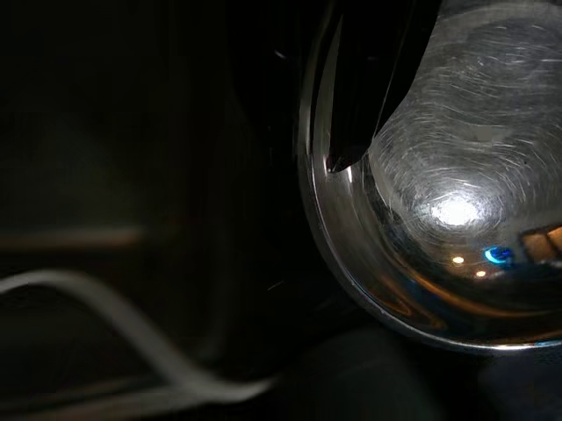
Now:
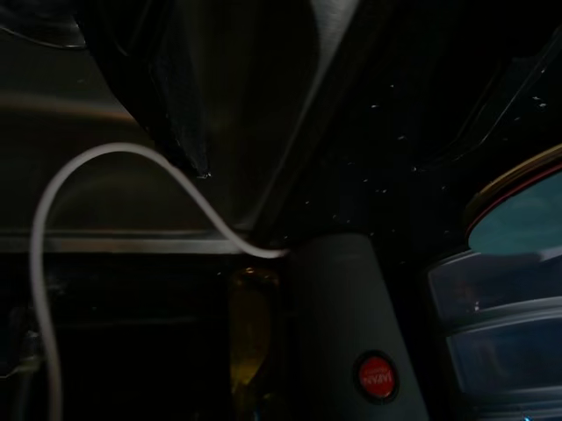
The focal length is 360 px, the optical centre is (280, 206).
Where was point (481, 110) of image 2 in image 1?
on the gripper
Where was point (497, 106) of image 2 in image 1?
on the gripper
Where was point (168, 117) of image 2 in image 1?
on the gripper
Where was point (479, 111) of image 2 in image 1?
on the gripper
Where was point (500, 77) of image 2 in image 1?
on the gripper
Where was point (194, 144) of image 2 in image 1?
on the gripper
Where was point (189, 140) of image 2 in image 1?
on the gripper
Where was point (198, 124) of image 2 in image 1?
on the gripper
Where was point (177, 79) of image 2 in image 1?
on the gripper
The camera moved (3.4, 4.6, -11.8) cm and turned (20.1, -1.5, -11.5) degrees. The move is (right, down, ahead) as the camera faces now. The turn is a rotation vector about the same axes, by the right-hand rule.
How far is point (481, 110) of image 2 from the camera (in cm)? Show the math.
Same point in image 1: it moves with the camera, so can't triangulate
Estimated depth ≈ 7.7 cm
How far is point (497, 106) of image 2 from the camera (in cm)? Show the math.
Same point in image 1: it moves with the camera, so can't triangulate
Estimated depth ≈ 7.6 cm
